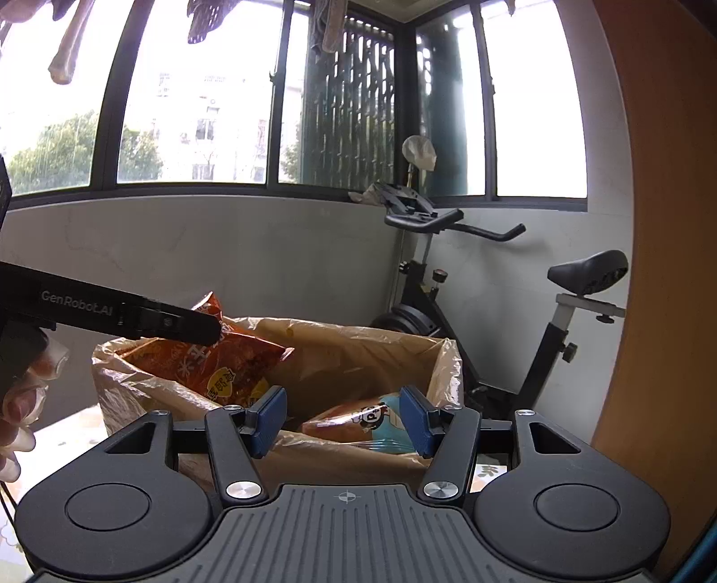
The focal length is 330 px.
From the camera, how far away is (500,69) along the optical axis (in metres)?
1.135

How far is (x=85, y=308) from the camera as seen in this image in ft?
0.407

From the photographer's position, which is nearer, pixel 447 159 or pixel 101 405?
pixel 101 405

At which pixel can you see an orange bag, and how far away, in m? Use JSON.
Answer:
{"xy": [224, 363], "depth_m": 0.267}

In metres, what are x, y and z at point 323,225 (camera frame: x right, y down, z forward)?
(-0.087, -0.378, 1.391)

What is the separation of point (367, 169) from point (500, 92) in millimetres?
830

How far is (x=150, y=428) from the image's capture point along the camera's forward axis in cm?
7.8

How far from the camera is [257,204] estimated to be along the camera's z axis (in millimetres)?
1216

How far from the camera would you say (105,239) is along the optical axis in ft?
3.083

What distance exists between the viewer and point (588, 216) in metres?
0.868

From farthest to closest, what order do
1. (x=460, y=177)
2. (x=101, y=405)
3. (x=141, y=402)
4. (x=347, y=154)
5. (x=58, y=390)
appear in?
(x=347, y=154) → (x=460, y=177) → (x=58, y=390) → (x=101, y=405) → (x=141, y=402)

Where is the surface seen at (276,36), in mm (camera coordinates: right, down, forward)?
(-337, -1389, 1228)

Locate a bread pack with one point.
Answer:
(359, 424)

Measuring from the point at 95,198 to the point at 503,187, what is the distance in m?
1.688

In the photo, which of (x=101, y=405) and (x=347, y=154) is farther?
(x=347, y=154)

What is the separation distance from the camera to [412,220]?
0.994 meters

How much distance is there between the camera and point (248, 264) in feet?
4.084

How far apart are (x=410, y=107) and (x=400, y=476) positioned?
1989 millimetres

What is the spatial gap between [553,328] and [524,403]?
24.2cm
